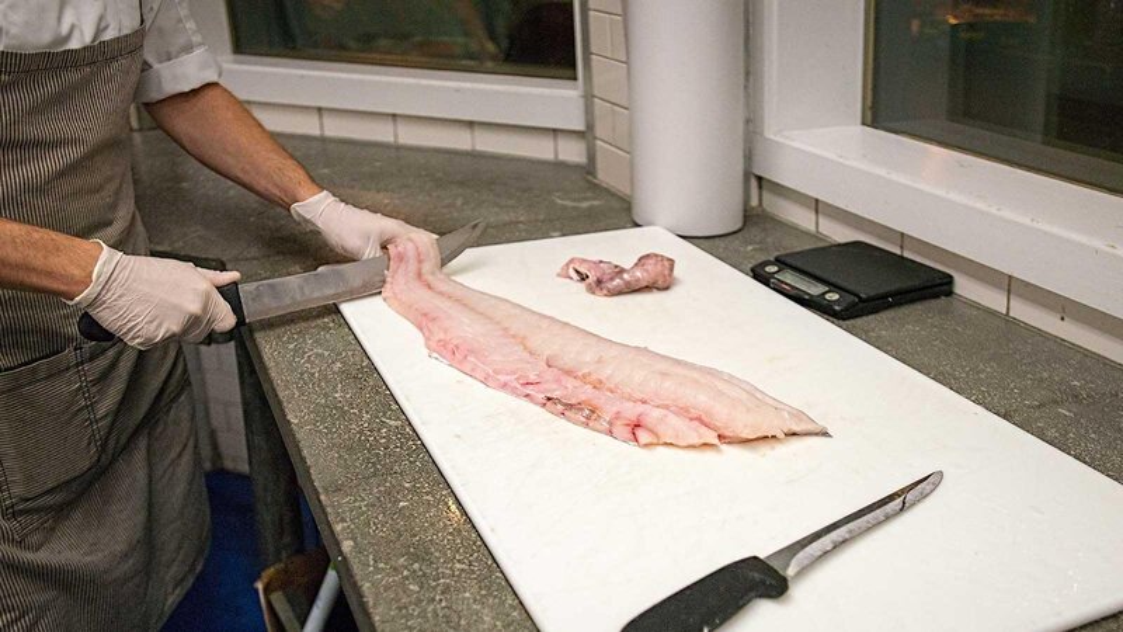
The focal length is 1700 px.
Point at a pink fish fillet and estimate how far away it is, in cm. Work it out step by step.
Position in the image: (576, 365)
Opposite edges: (382, 294), (824, 433)
Apparent size = sqrt((824 - 382)^2 + (433 - 294)^2) = 463 px
Actual size ≈ 48.9 cm
Distance = focal length * actual size / apparent size = 1700 * 48.9 / 463 = 179.5 cm
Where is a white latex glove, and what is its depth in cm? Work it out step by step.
Position in the image: (156, 298)
Opposite edges: (68, 301), (232, 311)
Apparent size = sqrt((232 - 68)^2 + (311 - 301)^2) = 164 px
Actual size ≈ 18.3 cm
Distance = focal length * actual size / apparent size = 1700 * 18.3 / 164 = 189.7 cm
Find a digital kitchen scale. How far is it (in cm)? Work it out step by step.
Position in the image: (851, 278)
Opposite edges: (753, 274), (951, 284)
Apparent size = sqrt((951 - 753)^2 + (284 - 274)^2) = 198 px
Actual size ≈ 23.5 cm
Distance = focal length * actual size / apparent size = 1700 * 23.5 / 198 = 201.8 cm
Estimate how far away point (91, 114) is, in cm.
198.7
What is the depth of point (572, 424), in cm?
173.4
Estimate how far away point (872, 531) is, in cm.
154.0
